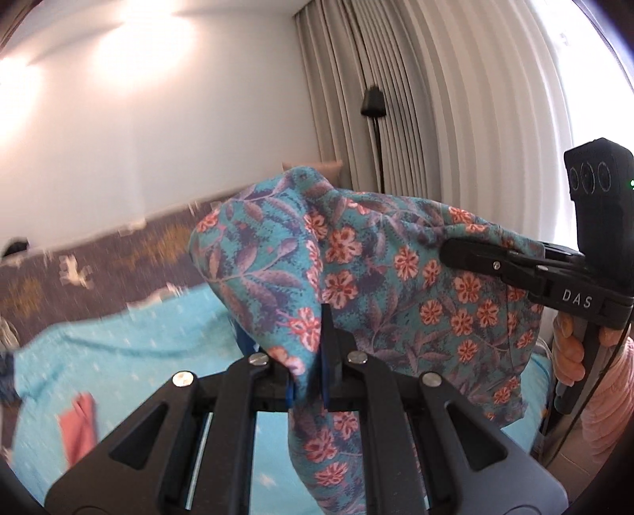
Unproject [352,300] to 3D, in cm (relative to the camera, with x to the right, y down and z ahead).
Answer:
(2.8, 3.0, 14.4)

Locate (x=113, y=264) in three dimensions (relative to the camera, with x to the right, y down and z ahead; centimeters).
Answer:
(-90.0, 6.3, 87.2)

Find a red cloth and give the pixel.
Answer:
[79, 424]

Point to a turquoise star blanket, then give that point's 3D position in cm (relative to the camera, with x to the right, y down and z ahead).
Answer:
[119,349], at (-65.6, 34.6, 61.6)

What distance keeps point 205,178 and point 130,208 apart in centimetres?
46.3

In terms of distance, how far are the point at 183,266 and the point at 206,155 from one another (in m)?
0.65

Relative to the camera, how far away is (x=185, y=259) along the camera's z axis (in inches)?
39.11

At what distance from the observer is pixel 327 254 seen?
0.15 meters

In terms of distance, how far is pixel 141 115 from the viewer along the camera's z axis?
0.94 metres

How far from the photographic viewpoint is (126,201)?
3.339ft

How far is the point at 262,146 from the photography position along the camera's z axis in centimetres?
138.8

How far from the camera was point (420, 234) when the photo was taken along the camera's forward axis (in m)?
0.14

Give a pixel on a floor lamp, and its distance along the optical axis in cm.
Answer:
(375, 111), 94.6 cm

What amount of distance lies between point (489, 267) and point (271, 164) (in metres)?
1.47

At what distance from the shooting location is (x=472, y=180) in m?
0.91

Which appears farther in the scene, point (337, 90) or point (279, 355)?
point (337, 90)

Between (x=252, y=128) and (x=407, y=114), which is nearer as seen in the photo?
(x=407, y=114)

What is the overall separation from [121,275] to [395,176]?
56.59 inches

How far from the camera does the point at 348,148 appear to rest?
1.38 m

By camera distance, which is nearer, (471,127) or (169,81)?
(471,127)
